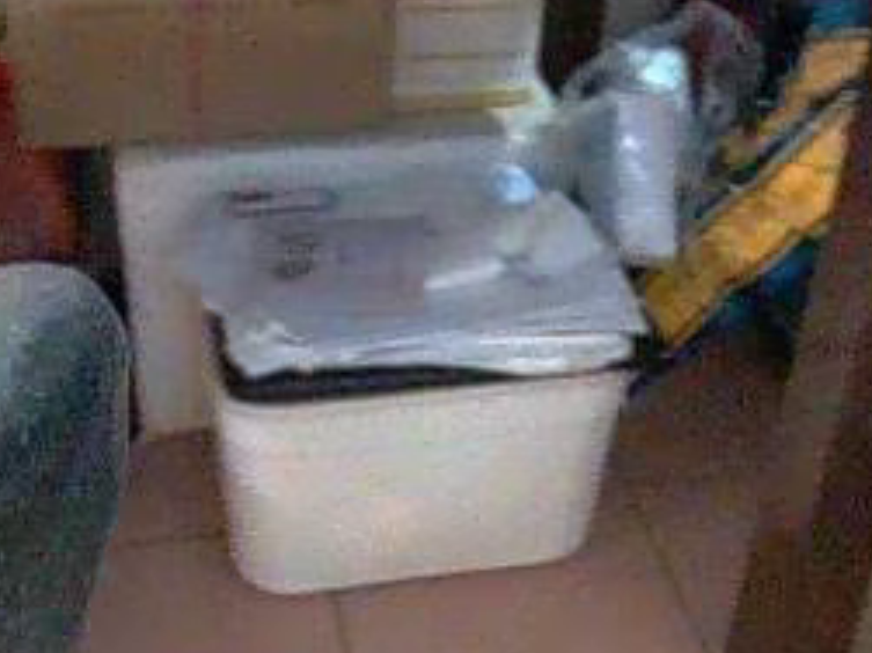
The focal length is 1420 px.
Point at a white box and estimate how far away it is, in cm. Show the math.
Pixel: (349, 491)
Edge pixels: (222, 489), (601, 476)
Apparent size = sqrt((601 - 222)^2 + (489 - 476)^2) = 379 px
Real size: about 29.4 cm
Depth = focal length * real size / apparent size = 1420 * 29.4 / 379 = 110.2 cm
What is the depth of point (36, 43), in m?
1.079
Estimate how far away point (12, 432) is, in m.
0.078
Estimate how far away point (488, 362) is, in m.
1.011
